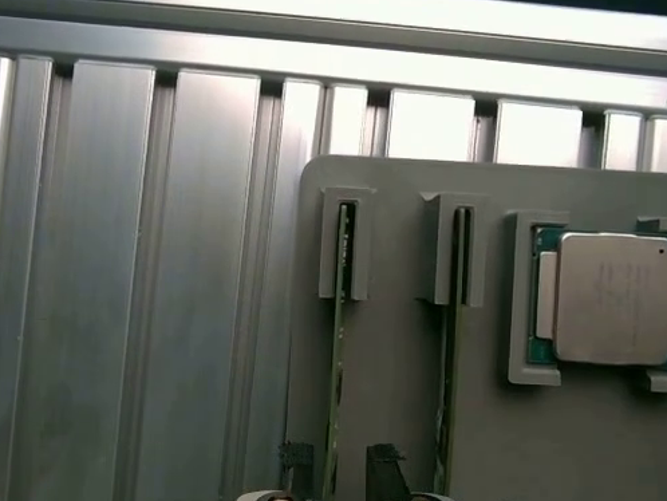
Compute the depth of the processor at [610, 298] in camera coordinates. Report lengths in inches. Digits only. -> 6.9
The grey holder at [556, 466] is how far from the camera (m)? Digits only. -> 0.186
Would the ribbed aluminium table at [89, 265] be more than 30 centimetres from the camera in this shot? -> No
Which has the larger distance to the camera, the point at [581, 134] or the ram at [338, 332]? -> point at [581, 134]
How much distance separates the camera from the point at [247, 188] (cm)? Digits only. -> 19.4
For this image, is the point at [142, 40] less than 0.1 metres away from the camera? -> No
